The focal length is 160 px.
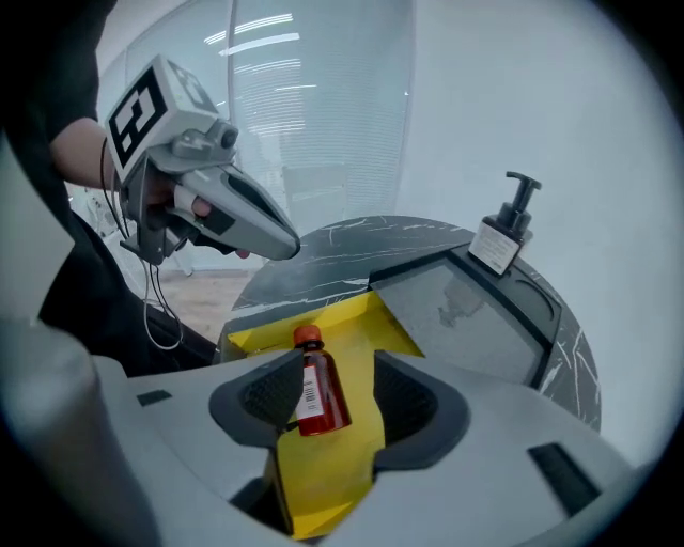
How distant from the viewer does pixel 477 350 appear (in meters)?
0.122

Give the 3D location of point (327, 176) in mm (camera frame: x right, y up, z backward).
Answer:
(-74, 497, -777)

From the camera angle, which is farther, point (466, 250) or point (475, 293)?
point (466, 250)

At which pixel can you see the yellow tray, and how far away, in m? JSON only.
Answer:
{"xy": [359, 322], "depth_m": 0.202}

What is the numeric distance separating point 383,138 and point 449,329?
117.9cm

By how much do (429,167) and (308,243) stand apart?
0.907 meters

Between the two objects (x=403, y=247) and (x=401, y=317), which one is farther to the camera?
(x=403, y=247)

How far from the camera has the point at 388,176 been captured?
1033 millimetres

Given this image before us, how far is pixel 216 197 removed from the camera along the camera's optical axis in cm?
9.0

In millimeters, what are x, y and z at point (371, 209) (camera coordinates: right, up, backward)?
(230, 474, -1192)

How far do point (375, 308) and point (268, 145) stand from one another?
116.9 centimetres

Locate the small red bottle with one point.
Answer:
(317, 395)

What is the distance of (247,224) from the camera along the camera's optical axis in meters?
0.106

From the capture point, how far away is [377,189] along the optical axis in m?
1.093

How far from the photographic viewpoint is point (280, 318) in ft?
0.732

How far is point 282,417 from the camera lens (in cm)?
7.8

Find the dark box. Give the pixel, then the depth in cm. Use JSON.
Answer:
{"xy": [459, 311], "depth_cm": 16.0}

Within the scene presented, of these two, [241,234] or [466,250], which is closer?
[241,234]

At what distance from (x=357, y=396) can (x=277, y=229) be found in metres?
0.172

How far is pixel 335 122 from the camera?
78.8 cm
